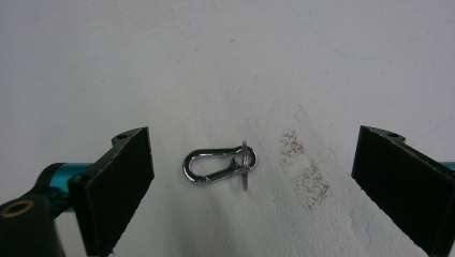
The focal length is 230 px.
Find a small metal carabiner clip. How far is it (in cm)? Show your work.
Pixel: (237, 168)
Endpoints: (186, 158), (254, 167)
Apparent size = sqrt((254 - 186)^2 + (167 - 158)^2) = 69 px
Physical size: about 4.5 cm
Distance = focal length * physical size / apparent size = 230 * 4.5 / 69 = 15.0 cm
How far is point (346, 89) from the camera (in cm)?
18.9
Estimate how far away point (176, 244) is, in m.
0.135
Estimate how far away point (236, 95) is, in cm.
18.2
